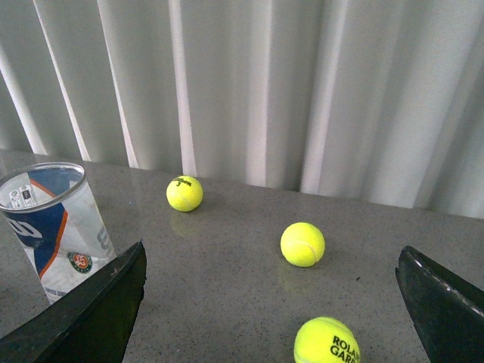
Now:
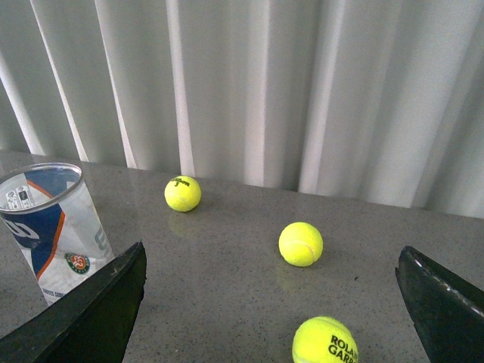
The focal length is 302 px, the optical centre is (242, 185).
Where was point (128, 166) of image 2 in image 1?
[131, 166]
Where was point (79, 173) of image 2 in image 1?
[81, 172]
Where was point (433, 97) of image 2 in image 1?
[436, 98]
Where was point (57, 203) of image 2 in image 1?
[59, 202]
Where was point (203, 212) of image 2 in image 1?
[204, 212]
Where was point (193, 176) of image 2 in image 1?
[195, 176]
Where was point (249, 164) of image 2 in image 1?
[251, 164]
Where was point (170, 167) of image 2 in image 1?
[172, 167]
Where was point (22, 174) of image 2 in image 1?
[25, 173]
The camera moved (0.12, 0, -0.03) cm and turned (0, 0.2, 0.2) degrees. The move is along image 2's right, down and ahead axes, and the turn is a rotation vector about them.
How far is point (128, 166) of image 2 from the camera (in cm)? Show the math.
Match in image 1: (131, 166)
Lens distortion: small
Without the rotation = (131, 166) rotated by (0, -0.2, -0.2) degrees = (130, 166)
Disparity in x = 130 - 128 = 2 px, too small to triangulate
Estimated depth ~ 75.2 cm
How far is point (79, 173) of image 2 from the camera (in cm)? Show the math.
Match in image 1: (81, 172)
Lens distortion: small
Without the rotation = (81, 172) rotated by (0, -0.2, -0.2) degrees = (80, 173)
Disparity in x = 80 - 79 = 1 px, too small to triangulate
Estimated depth ~ 29.0 cm
